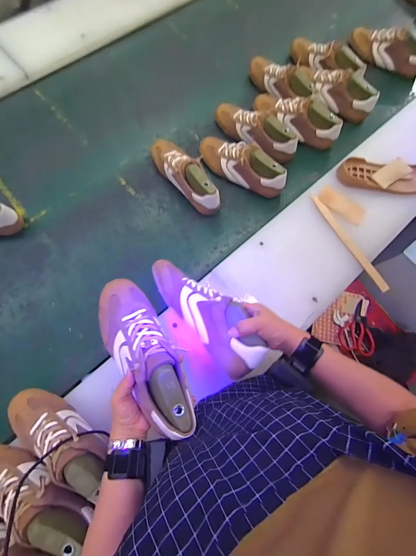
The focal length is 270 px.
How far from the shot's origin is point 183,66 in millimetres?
1003

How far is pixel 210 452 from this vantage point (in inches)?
11.12

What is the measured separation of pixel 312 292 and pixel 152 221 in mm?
457

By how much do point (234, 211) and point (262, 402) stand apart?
559mm

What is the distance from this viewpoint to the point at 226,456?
26.8 centimetres

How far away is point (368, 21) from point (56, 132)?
123.8 centimetres

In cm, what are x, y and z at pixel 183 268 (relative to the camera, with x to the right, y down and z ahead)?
(-6.3, -2.4, 68.6)

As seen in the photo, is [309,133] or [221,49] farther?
[221,49]

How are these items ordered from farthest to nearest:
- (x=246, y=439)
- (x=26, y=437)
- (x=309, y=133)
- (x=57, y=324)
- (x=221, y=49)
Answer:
(x=221, y=49) → (x=309, y=133) → (x=57, y=324) → (x=26, y=437) → (x=246, y=439)

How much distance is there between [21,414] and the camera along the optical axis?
48.8 centimetres

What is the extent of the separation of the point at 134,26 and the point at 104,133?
43.8 cm

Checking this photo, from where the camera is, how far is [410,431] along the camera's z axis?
25.1 cm

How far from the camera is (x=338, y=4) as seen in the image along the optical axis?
1.032 m

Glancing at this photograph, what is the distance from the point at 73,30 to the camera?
0.890m

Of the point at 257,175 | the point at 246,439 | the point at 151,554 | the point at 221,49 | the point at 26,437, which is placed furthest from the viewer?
the point at 221,49

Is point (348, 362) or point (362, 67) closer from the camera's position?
point (348, 362)

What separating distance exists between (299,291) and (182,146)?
1.864ft

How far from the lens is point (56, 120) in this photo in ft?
2.711

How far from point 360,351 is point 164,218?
2.375 ft

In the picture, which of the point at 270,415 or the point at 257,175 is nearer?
the point at 270,415

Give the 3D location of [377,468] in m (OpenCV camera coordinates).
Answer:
(0.130, 0.146, 0.206)

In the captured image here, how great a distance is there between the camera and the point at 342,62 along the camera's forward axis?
888 millimetres

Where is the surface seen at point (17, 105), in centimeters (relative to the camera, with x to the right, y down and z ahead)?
(-59.8, -54.0, 84.1)
